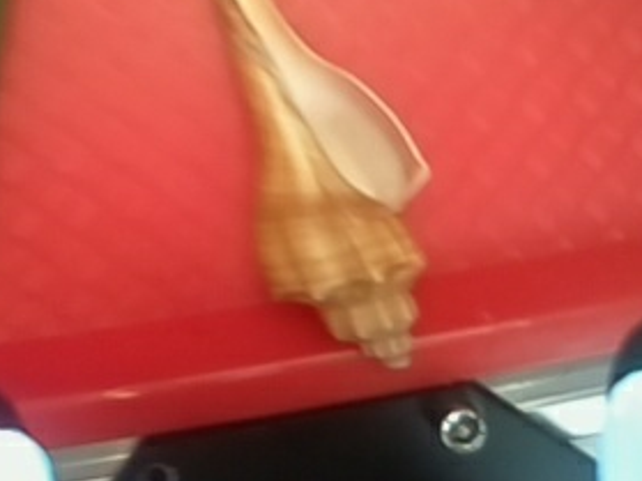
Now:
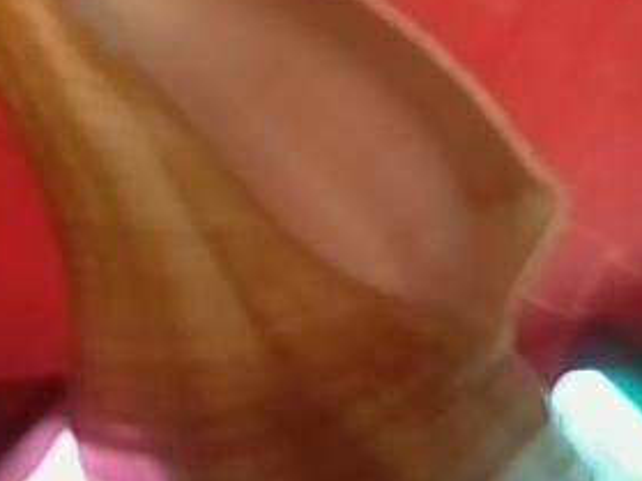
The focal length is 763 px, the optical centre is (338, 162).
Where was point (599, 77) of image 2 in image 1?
[476, 147]
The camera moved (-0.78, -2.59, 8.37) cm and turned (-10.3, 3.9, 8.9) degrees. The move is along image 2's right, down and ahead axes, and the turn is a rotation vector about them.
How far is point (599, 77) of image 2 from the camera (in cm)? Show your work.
Same point in image 1: (476, 147)
Lens distortion: small
Without the rotation = (476, 147) rotated by (10.3, -3.9, -8.9) degrees = (411, -8)
Shift in x = 411 - 599 = -188 px
Pixels from centre = 411 - 338 = 73 px
Depth = (focal length × move right - pixels from centre × move ahead) / shift = (763 × (-0.78) - 73 × 8.37) / (-188) = (-595.14 - 611.01) / (-188) = -1206.15 / (-188) = 6.4 cm
